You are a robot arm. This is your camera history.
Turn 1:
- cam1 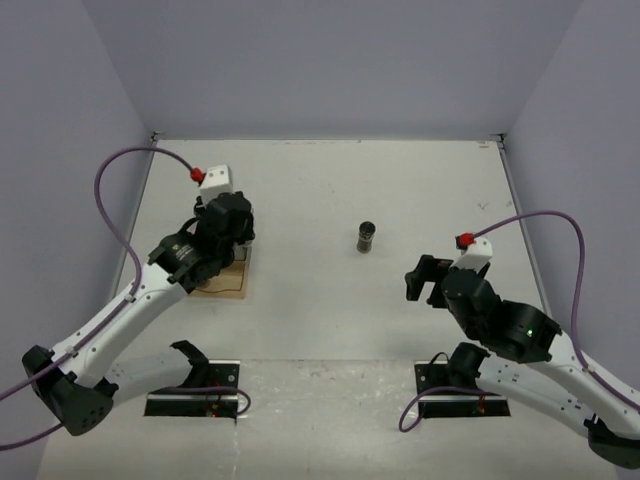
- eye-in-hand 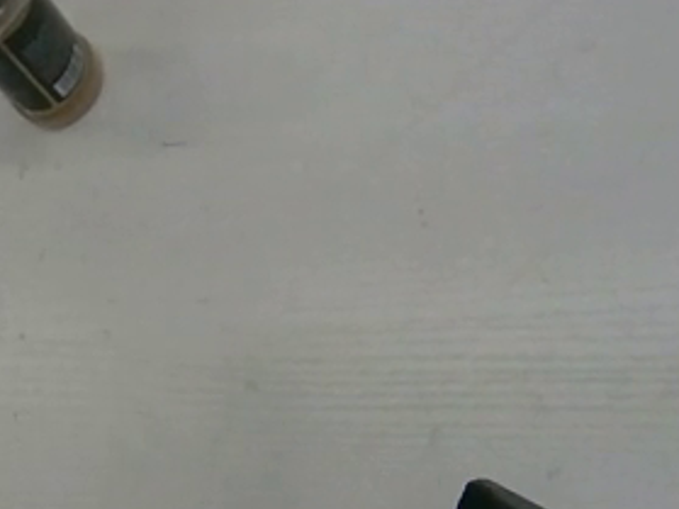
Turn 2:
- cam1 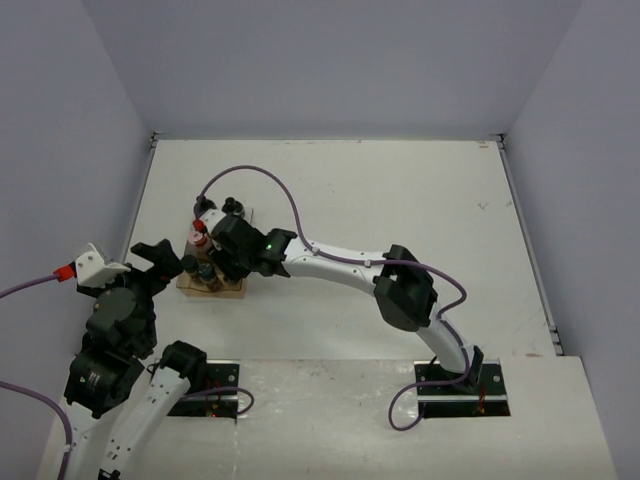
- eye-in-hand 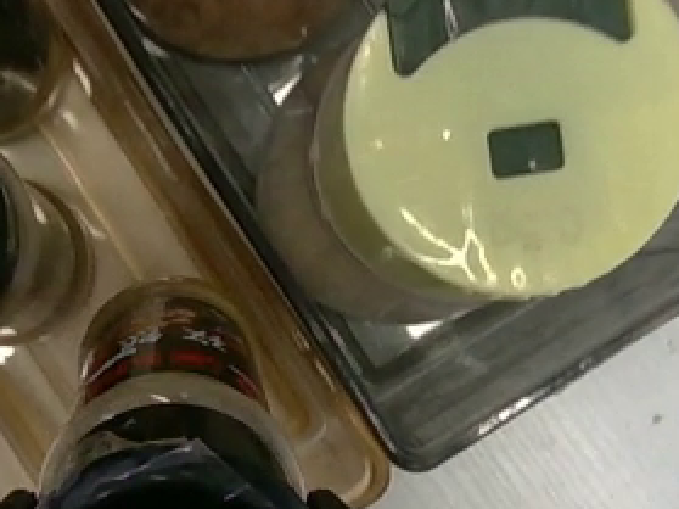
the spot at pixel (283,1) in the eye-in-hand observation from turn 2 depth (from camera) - 20.0 cm
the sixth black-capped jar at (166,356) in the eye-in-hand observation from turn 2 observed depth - 15.1 cm
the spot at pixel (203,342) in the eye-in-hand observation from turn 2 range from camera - 16.2 cm
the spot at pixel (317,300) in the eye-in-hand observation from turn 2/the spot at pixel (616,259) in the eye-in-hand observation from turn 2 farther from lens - The spot at pixel (317,300) in the eye-in-hand observation from turn 2
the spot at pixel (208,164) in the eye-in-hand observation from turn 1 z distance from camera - 36.3 cm
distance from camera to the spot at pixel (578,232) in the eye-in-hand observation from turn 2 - 12.9 cm
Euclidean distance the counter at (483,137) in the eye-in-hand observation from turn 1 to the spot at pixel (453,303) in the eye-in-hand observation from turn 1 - 6.0 cm
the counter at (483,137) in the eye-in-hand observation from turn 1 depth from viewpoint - 35.5 cm
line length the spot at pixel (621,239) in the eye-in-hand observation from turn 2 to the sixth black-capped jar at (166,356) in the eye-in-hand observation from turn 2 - 6.9 cm
